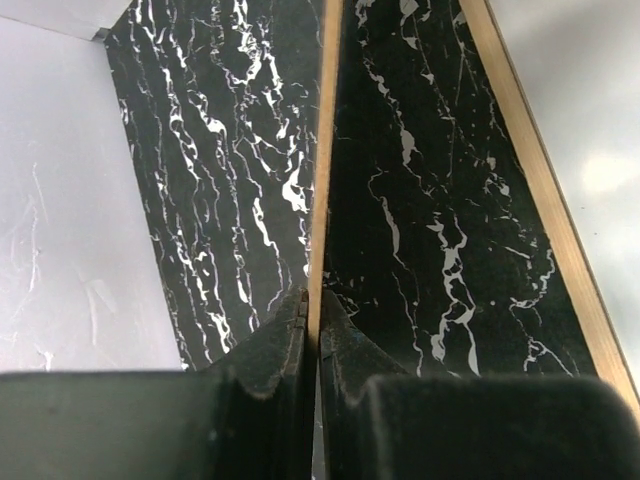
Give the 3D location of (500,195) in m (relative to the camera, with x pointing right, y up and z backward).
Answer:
(0.128, 0.032, -0.307)

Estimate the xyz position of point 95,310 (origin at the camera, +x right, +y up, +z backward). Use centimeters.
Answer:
(-27.5, -8.6, -52.6)

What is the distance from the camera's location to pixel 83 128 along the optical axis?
1.948 ft

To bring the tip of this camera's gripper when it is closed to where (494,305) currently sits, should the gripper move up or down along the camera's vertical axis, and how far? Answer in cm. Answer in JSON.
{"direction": "down", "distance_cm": 2.9}

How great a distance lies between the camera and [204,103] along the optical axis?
49.7 centimetres

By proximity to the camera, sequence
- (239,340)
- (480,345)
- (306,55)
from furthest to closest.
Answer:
(239,340), (306,55), (480,345)

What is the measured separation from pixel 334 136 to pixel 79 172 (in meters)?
0.38

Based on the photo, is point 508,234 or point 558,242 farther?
point 508,234

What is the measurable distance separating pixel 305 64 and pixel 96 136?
36.0 cm

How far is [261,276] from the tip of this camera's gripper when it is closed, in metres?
0.31

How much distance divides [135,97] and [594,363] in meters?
0.59

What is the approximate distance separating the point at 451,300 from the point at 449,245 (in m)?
0.04

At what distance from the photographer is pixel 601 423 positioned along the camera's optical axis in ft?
0.10

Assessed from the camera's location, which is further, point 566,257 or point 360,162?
point 360,162

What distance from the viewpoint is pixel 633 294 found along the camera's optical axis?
0.26 metres

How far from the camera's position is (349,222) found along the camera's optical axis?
385 millimetres

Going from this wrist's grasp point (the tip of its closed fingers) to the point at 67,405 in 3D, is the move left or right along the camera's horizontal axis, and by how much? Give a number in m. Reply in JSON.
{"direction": "left", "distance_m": 0.016}

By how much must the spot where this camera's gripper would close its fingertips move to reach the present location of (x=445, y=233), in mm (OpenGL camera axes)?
(99, 24, -183)

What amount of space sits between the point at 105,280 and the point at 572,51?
1.770 ft

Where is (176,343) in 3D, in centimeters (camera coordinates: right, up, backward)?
(-18.7, -13.5, -56.1)

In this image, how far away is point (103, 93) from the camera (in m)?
0.62

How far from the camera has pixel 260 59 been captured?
1.442 feet

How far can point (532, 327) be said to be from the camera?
0.980ft

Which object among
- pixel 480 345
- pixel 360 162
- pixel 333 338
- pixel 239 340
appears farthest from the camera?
pixel 239 340

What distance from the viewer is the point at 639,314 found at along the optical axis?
26.0 centimetres

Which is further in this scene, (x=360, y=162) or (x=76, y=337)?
(x=76, y=337)

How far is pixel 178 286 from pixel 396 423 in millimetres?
551
